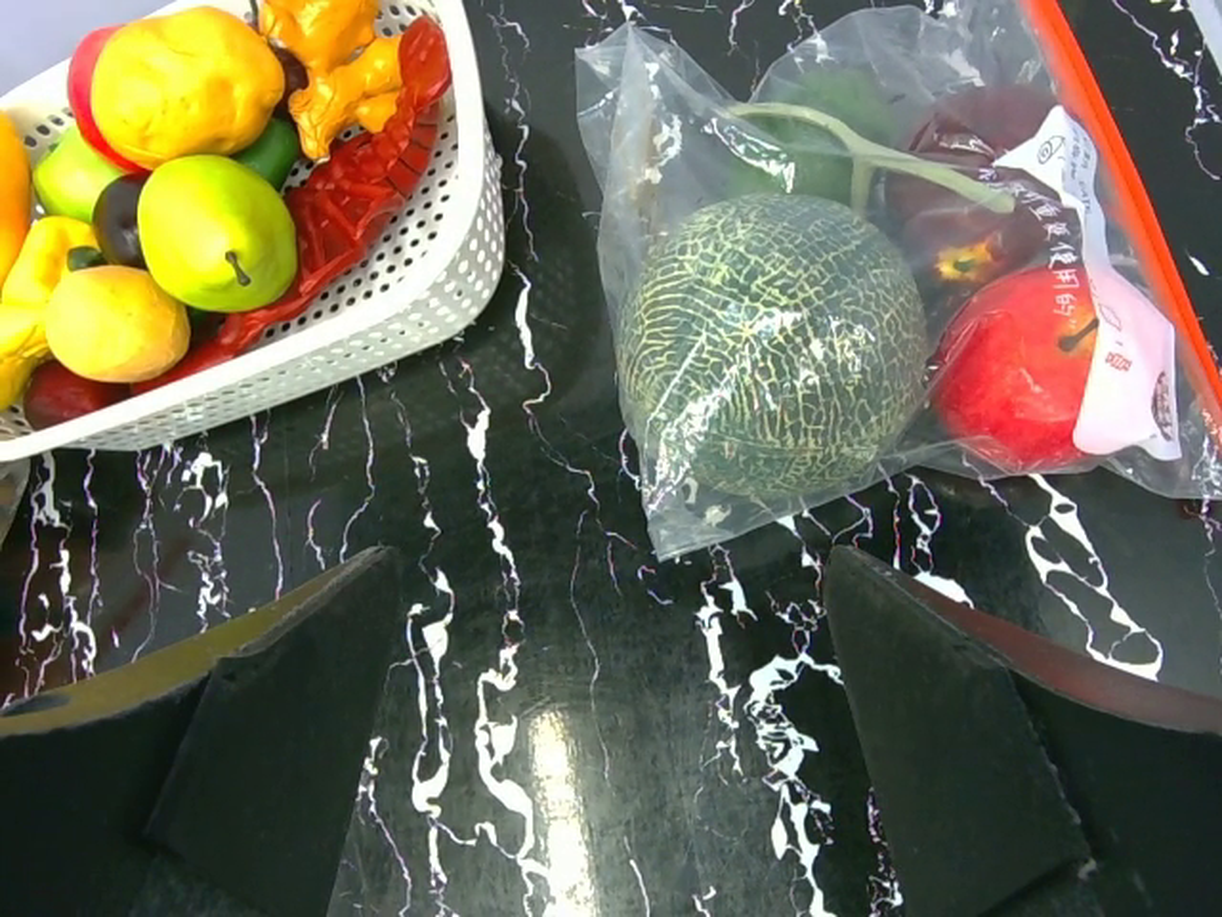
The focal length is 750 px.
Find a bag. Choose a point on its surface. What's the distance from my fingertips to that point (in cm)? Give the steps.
Where the fingertips would meet: pixel (609, 564), depth ≈ 14.9 cm
Bag: pixel (875, 272), depth ≈ 25.7 cm
Ahead = object depth − fingertip depth = 25.7 − 14.9 = 10.8 cm
Right of the fingertips ≈ 9.0 cm
Down from the fingertips ≈ -8.6 cm
Total distance = √(ahead² + right² + down²) = √(10.8² + 9.0² + (-8.6)²) = 16.5 cm
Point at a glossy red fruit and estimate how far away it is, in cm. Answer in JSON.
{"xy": [83, 56], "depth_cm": 39.6}
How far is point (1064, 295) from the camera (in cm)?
25.5
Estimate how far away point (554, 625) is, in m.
0.37
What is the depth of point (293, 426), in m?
0.45
